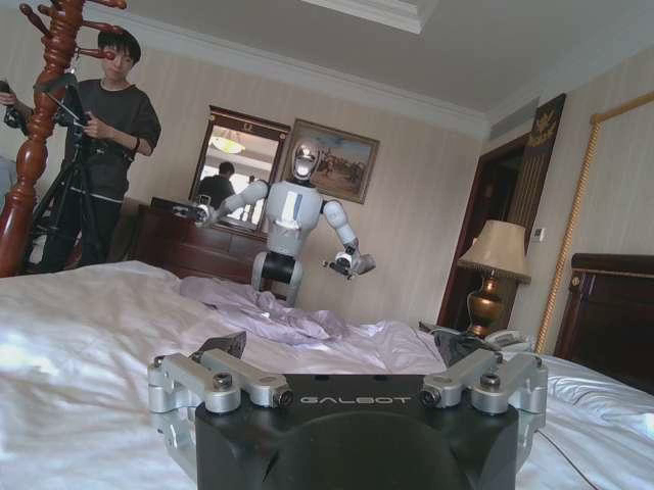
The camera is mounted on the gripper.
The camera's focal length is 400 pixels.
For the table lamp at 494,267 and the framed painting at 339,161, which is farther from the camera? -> framed painting
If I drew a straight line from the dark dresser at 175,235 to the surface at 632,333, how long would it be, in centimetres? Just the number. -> 290.2
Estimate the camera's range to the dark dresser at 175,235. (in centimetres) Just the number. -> 315.7
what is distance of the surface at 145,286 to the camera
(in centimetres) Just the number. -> 138.9
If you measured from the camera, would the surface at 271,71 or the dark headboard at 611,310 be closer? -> dark headboard at 611,310
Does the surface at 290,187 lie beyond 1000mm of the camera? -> Yes
